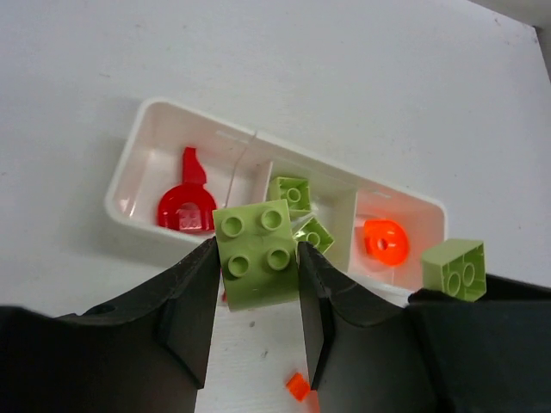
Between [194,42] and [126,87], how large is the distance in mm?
87

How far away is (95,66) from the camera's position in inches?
11.53

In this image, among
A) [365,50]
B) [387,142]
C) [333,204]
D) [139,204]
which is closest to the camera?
[139,204]

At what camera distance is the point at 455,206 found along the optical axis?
0.418 metres

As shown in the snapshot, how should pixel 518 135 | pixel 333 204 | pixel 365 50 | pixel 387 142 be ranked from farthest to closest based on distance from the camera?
pixel 518 135, pixel 365 50, pixel 387 142, pixel 333 204

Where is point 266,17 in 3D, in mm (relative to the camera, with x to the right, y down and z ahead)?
(-13, -220, 380)

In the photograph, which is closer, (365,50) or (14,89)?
(14,89)

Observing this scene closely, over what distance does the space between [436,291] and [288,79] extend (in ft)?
0.925

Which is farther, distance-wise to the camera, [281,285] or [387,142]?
[387,142]

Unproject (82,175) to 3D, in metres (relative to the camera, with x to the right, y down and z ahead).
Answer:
(-0.156, -0.028, 0.267)

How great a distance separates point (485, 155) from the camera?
466 millimetres

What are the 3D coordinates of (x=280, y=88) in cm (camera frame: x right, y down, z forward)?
(0.3, -13.3, 36.2)

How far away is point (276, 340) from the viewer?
292 mm

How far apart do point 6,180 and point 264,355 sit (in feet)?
0.796

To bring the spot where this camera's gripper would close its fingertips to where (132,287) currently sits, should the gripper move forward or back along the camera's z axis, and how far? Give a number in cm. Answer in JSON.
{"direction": "forward", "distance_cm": 11.1}

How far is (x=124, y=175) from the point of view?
0.231 meters

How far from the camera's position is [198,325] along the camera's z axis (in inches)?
3.87

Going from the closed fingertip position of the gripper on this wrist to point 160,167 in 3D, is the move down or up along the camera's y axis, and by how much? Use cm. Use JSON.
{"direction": "up", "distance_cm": 5.4}

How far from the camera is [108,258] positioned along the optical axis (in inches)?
10.21

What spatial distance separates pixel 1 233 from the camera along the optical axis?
0.238 metres

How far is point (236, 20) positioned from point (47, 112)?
212 mm

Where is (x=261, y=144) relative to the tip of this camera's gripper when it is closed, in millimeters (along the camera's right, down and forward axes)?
(-7, -70, 122)

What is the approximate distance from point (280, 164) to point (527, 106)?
49.0 centimetres

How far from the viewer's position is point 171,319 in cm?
7.3

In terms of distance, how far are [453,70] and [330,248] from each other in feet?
1.176

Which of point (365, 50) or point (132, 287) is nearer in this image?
point (132, 287)

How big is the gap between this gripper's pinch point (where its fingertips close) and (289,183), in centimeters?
16.2
